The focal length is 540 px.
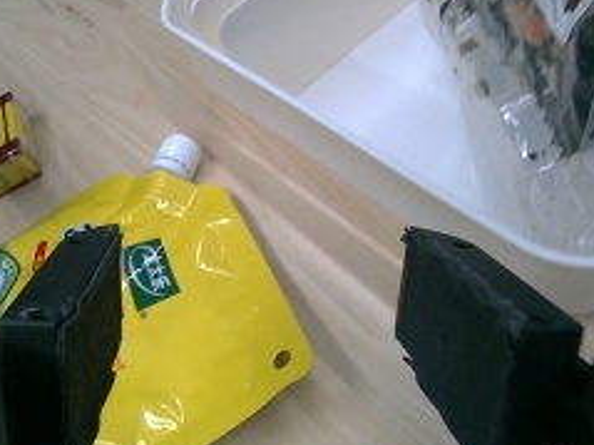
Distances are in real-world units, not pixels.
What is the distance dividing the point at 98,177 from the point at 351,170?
14.5 centimetres

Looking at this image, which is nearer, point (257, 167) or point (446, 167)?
point (446, 167)

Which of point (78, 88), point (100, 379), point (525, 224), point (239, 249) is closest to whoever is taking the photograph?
point (100, 379)

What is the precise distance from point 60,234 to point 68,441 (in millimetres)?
195

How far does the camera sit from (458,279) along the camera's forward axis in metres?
0.087

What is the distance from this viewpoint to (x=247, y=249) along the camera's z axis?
216mm

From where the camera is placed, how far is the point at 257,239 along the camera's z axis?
234mm

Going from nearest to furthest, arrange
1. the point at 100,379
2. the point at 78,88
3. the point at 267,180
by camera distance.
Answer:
the point at 100,379
the point at 267,180
the point at 78,88

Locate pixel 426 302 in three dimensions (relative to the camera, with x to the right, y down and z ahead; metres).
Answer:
(0.021, 0.014, 0.097)

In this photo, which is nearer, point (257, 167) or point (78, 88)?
point (257, 167)

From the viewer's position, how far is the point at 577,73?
0.519ft

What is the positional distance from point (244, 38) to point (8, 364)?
194mm

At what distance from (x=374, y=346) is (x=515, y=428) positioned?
12.2 centimetres

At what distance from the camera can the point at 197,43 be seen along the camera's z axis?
23.2 centimetres

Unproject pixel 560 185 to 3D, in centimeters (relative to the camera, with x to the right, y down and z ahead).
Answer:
(7.4, -1.1, 16.8)

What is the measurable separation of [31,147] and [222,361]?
0.188 meters

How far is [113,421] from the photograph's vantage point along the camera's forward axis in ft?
0.604

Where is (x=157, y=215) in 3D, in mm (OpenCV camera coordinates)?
(-62, -3, 235)

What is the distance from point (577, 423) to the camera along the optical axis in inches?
2.83

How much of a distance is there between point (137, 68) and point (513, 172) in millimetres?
229

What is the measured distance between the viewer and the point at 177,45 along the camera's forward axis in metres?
0.327

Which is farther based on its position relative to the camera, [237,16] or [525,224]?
[237,16]

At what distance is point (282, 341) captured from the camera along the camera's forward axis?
0.184 meters
